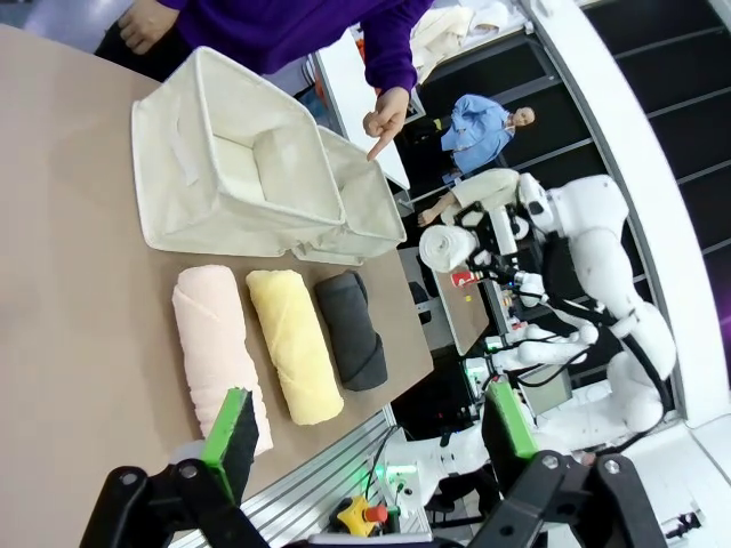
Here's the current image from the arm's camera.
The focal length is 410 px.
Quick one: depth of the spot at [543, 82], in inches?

154.1

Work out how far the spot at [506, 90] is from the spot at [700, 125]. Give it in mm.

2210

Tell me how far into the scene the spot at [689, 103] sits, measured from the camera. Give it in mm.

3016

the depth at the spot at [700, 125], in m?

2.977

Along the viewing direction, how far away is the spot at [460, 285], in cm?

232.8

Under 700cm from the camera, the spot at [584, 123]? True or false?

true

